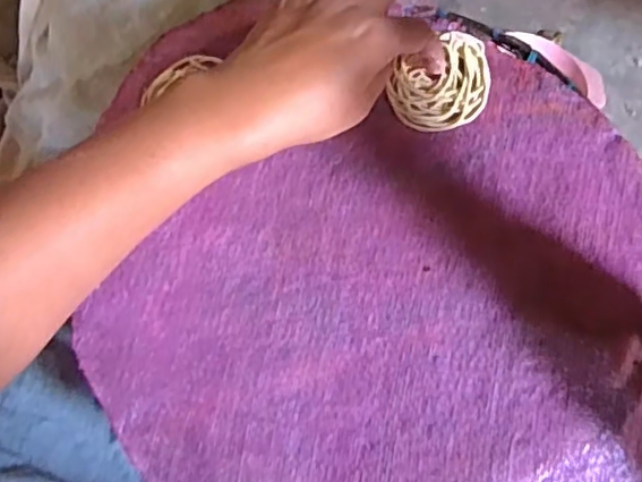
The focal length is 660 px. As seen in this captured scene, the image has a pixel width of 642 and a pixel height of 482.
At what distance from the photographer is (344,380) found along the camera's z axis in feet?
1.23

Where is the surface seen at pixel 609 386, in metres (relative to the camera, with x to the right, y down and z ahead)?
(0.162, 0.081, 0.361)

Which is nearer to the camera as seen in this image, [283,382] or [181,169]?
[181,169]

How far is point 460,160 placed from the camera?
40.8 centimetres

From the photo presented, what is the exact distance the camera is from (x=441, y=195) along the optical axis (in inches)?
15.85

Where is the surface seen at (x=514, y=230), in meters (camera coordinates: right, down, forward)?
(0.118, -0.006, 0.391)

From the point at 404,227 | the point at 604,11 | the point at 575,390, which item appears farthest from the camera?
the point at 604,11

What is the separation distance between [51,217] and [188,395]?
123mm

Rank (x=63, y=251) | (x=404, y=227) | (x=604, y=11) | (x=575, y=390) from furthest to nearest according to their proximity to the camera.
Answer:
(x=604, y=11), (x=404, y=227), (x=575, y=390), (x=63, y=251)

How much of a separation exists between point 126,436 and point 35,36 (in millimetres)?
437

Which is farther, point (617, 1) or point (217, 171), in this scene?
point (617, 1)

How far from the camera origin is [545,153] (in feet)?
1.32

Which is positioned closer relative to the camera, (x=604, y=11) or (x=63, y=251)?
(x=63, y=251)

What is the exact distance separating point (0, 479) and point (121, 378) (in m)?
0.13

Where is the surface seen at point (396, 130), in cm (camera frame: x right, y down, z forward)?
(4.9, -7.0, 41.5)

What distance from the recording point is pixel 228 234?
15.81 inches

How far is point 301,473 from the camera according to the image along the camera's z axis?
359mm

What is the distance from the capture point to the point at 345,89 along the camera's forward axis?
1.128ft

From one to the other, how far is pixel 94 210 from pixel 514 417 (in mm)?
245

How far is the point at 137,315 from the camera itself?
1.265 feet

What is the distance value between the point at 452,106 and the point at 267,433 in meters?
0.23

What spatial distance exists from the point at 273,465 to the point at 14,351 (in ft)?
0.47

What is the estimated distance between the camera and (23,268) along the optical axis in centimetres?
31.2
